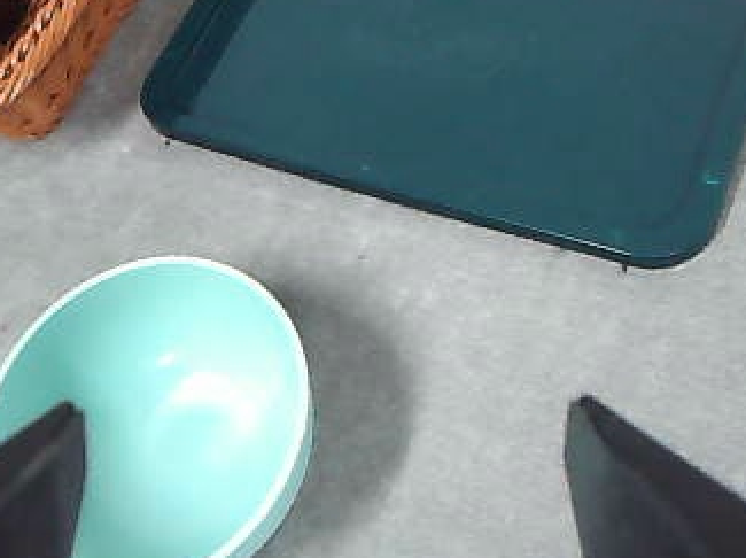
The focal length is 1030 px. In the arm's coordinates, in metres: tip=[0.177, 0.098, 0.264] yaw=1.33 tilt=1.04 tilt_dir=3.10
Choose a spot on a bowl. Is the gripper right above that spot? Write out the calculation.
Bowl: pixel (154, 421)
Where the gripper would land: below the picture
Error right in the picture: about -0.147 m
Error up in the picture: about 0.117 m
Picture right, in the arm's axes = (cos(yaw), sin(yaw)) = (cos(1.33), sin(1.33)) = (0.238, 0.971)
Picture up, in the arm's axes = (-sin(yaw), cos(yaw)) = (-0.971, 0.238)
Move = error right * picture right + error up * picture up = -0.147 * (0.238, 0.971) + 0.117 * (-0.971, 0.238) = (-0.149, -0.115) m
Goal = tip + move = (0.177, 0.098) + (-0.149, -0.115) = (0.028, -0.017) m
Distance to move = sqrt((-0.149)^2 + (-0.115)^2) = 0.188 m
Lined up (within 0.02 m)? 0.188 >= 0.02, so no
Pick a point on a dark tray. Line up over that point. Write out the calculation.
Dark tray: pixel (490, 58)
Where the gripper would land: below the picture
Error right in the picture: about 0.001 m
Error up in the picture: about 0.264 m
Picture right, in the arm's axes = (cos(yaw), sin(yaw)) = (cos(1.33), sin(1.33)) = (0.238, 0.971)
Picture up, in the arm's axes = (-sin(yaw), cos(yaw)) = (-0.971, 0.238)
Move = error right * picture right + error up * picture up = 0.001 * (0.238, 0.971) + 0.264 * (-0.971, 0.238) = (-0.256, 0.064) m
Goal = tip + move = (0.177, 0.098) + (-0.256, 0.064) = (-0.079, 0.162) m
Distance to move = sqrt((-0.256)^2 + 0.064^2) = 0.264 m
Lined up already (within 0.02 m)? 0.264 >= 0.02, so no
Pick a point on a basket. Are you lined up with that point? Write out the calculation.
Basket: pixel (42, 31)
Where the gripper would land: below the picture
Error right in the picture: about -0.184 m
Error up in the picture: about 0.274 m
Picture right, in the arm's axes = (cos(yaw), sin(yaw)) = (cos(1.33), sin(1.33)) = (0.238, 0.971)
Picture up, in the arm's axes = (-sin(yaw), cos(yaw)) = (-0.971, 0.238)
Move = error right * picture right + error up * picture up = -0.184 * (0.238, 0.971) + 0.274 * (-0.971, 0.238) = (-0.310, -0.113) m
Goal = tip + move = (0.177, 0.098) + (-0.310, -0.113) = (-0.133, -0.015) m
Distance to move = sqrt((-0.310)^2 + (-0.113)^2) = 0.330 m
Lined up (within 0.02 m)? 0.330 >= 0.02, so no
